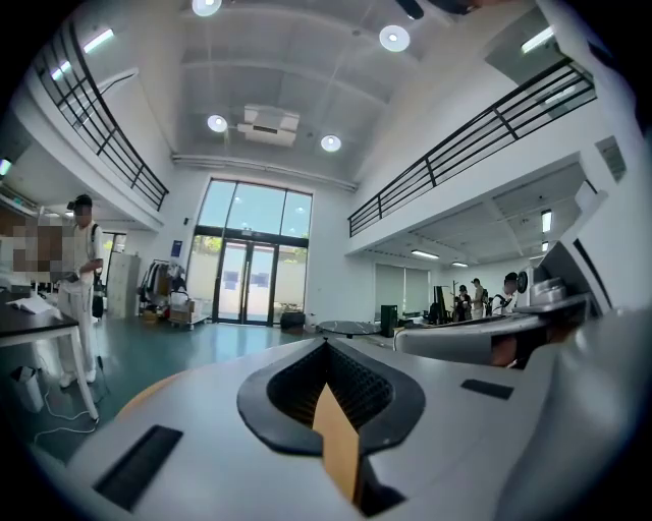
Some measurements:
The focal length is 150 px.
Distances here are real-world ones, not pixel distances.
Distance (point (239, 234), point (203, 329)) ... 252 cm
Distance (point (303, 298), point (425, 253)) ... 349 cm
Distance (point (381, 160), point (321, 301)) ... 401 cm
measured depth of point (202, 165) ... 323 cm
point (239, 234) observed depth ... 384 cm
